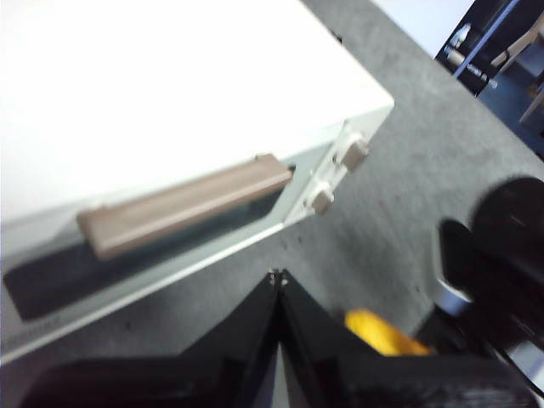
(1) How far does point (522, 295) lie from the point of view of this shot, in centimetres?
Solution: The camera is 23.3 centimetres from point (522, 295).
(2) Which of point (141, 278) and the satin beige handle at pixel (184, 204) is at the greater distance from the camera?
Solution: Point (141, 278) sits farther back.
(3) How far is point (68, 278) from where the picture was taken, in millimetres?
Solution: I'd estimate 257 millimetres.
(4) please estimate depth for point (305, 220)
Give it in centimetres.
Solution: It's roughly 49.0 centimetres from the lens.
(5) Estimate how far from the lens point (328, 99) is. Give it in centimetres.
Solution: Depth: 31.0 centimetres.
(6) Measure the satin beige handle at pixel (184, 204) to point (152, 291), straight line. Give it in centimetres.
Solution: About 18.5 centimetres.
